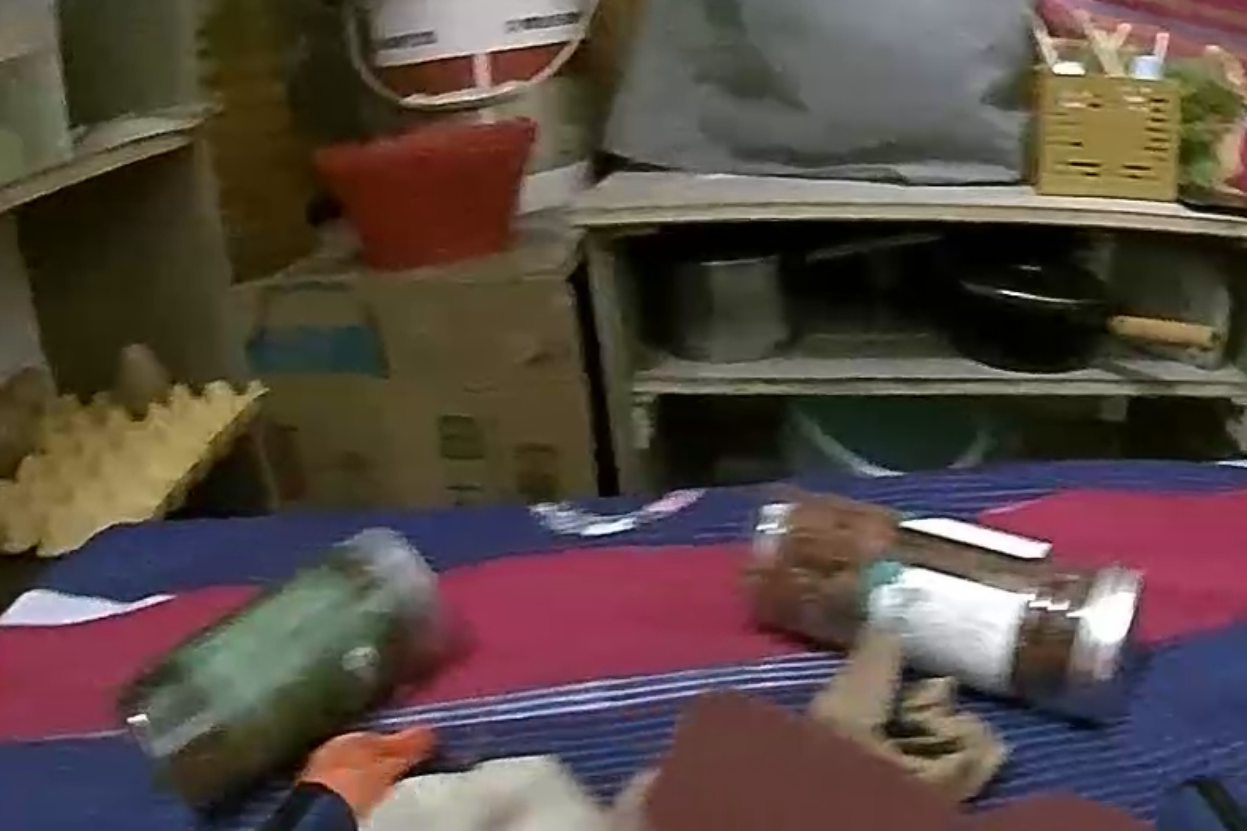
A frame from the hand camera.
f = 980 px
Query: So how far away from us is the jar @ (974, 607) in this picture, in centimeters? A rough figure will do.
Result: roughly 33 centimeters
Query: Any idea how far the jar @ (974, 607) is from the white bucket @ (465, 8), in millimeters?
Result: roughly 949 millimeters
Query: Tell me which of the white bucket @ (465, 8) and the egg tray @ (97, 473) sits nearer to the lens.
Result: the egg tray
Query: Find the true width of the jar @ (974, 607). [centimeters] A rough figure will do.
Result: roughly 6 centimeters
